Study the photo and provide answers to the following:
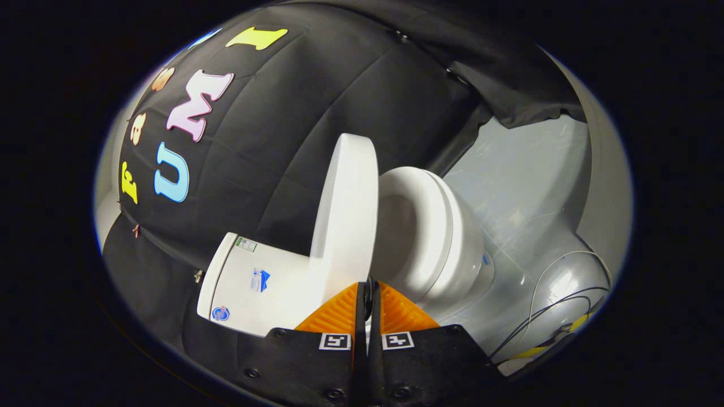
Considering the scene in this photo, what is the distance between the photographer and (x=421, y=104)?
27.90 inches

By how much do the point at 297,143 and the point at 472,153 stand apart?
3.227 ft

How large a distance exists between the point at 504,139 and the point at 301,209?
1.207m

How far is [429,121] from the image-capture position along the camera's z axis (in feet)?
2.523

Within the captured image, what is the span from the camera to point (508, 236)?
0.580 m

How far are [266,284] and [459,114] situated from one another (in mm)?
1239

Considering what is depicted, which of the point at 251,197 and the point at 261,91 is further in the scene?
the point at 251,197

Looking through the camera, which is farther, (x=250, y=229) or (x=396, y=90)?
(x=250, y=229)

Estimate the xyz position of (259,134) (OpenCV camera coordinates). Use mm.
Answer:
(-431, -330, 583)

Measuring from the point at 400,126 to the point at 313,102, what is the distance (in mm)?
402

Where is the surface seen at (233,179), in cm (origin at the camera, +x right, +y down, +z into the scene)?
(-59.0, -13.4, 63.8)

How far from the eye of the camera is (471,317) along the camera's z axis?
1.593 feet

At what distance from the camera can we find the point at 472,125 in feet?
3.029

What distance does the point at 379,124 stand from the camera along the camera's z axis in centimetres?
71.4

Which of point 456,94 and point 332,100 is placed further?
point 456,94

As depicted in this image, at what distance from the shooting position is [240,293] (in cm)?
34.7

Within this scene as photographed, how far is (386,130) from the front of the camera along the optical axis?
0.739m

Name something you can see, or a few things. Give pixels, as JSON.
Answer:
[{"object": "bowl", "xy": [470, 261]}]
